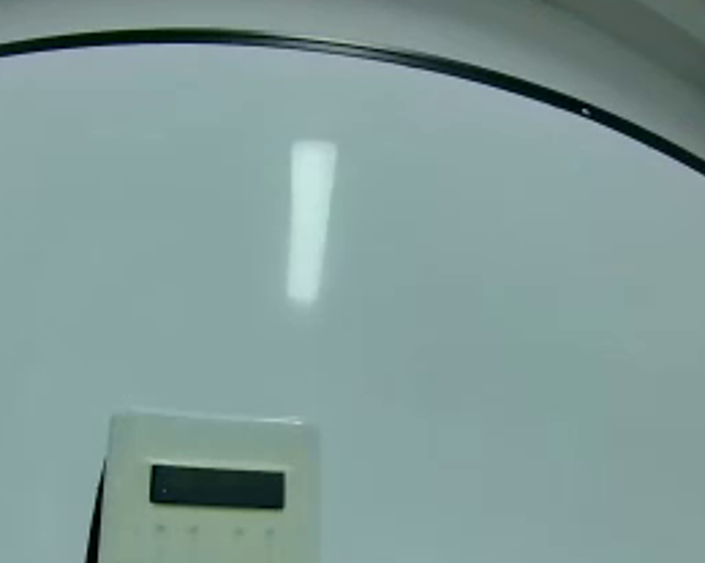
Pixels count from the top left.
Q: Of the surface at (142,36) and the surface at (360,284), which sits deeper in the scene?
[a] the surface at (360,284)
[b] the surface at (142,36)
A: [b]
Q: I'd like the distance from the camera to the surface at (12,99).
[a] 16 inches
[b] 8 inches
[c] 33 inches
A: [b]
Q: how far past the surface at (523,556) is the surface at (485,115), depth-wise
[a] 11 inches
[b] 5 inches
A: [b]
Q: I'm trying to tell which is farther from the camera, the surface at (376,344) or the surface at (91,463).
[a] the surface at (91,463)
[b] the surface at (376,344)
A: [b]
